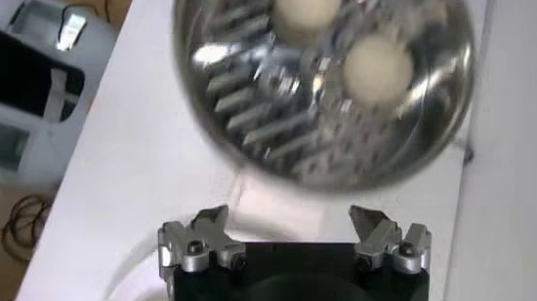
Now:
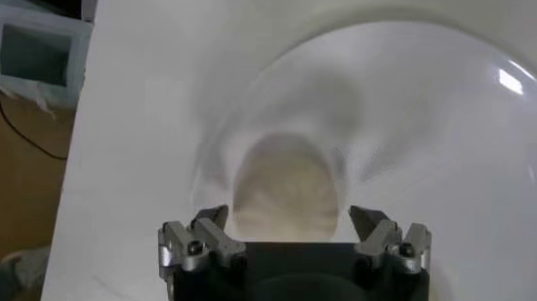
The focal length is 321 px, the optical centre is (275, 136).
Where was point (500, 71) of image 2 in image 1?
hidden
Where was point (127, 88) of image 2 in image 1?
[68, 247]
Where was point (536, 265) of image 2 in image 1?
out of view
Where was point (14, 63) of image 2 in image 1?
out of view
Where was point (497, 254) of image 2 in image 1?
out of view
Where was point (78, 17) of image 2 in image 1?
[40, 116]
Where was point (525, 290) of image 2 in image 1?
out of view
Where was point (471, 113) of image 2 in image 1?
hidden
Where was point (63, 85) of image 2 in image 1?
[15, 170]
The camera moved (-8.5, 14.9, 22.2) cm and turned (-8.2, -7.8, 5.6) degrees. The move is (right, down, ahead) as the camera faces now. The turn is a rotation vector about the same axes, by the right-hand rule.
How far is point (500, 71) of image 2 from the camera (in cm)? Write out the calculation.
Match in image 1: hidden, so can't triangulate
Depth by eye ≈ 24.2 cm
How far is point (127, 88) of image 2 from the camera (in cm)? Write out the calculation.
Match in image 1: (68, 247)
Lens distortion: small
Corrected for the turn = (68, 247) rotated by (8.2, 7.8, -5.6) degrees = (140, 207)
Parallax in y = 207 − 88 = 119 px
Pixels from centre = 207 − 136 = 71 px
Depth = (focal length × move down − pixels from centre × move ahead) / parallax = (321 × 14.9 − 71 × 22.2) / 119 = (4782.9 − 1576.2) / 119 = 3206.7 / 119 = 26.9 cm
